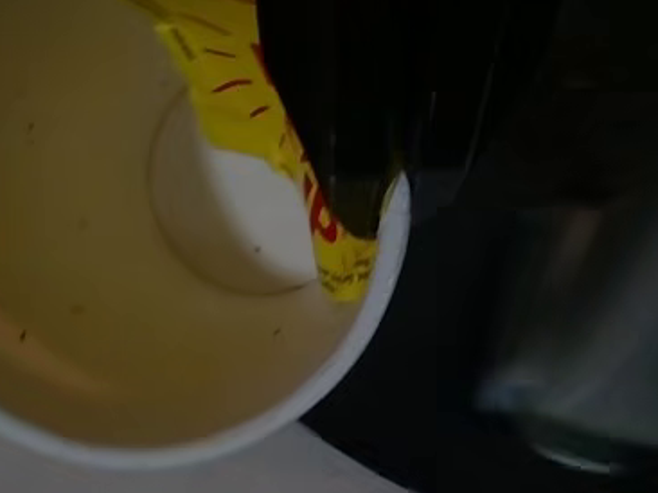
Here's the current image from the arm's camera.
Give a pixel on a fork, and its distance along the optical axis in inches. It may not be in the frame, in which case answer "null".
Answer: null
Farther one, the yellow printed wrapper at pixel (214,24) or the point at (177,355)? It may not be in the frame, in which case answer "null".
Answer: the point at (177,355)
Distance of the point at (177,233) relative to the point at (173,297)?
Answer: 0.7 inches
